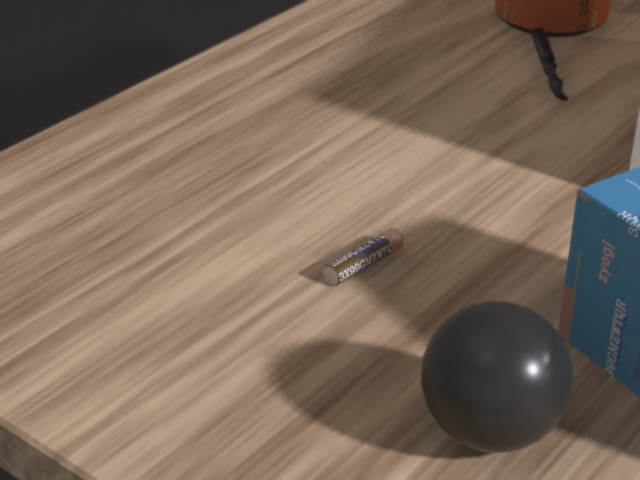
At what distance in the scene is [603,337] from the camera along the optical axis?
1.652ft

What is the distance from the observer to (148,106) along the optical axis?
70.4 centimetres

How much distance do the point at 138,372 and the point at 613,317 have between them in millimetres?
194

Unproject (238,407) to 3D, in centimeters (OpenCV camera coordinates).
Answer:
(-3.2, 6.7, 49.2)

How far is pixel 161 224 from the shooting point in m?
0.60

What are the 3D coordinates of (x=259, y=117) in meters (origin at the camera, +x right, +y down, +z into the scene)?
(-0.034, -0.069, 0.693)

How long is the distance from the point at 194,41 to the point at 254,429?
207.2cm

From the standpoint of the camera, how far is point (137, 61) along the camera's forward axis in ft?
7.90

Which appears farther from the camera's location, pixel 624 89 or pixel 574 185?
pixel 624 89

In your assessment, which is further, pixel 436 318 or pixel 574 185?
pixel 574 185

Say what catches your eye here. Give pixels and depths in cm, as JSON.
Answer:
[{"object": "battery", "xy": [363, 256], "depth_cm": 56.4}, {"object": "ball", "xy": [497, 376], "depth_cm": 43.6}]

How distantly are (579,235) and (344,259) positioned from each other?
11.3 centimetres

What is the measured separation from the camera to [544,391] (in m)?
0.44

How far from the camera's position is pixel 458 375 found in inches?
17.37

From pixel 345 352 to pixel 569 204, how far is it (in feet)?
0.54

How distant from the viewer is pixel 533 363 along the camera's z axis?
1.437 feet

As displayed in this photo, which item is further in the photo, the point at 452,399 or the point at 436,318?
the point at 436,318

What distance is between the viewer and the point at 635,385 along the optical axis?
0.49m
